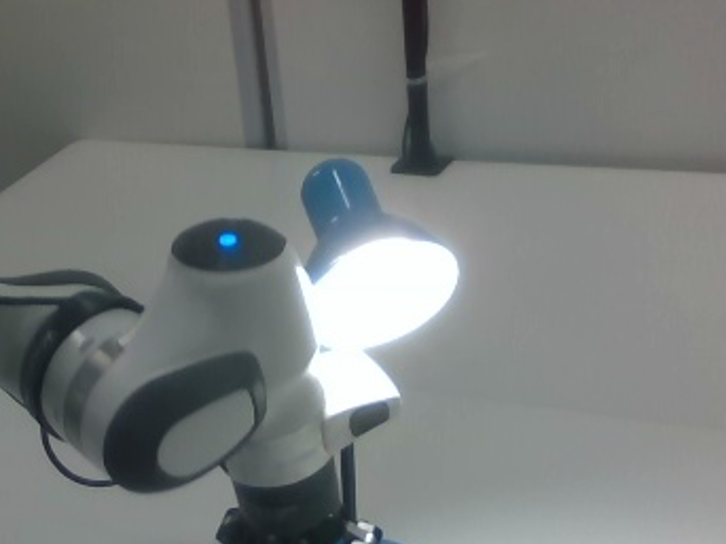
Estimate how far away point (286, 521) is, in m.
0.897
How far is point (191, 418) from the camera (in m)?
0.753
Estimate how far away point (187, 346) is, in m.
0.756
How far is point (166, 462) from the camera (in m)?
0.762
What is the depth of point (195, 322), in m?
0.757
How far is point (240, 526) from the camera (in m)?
0.970
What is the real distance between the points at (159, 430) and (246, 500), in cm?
16.8
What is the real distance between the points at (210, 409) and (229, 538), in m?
0.234
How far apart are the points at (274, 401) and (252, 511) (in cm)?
11.4
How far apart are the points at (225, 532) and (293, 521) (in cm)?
8.7
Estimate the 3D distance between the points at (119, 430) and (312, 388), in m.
0.148
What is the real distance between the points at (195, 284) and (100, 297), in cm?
8.5
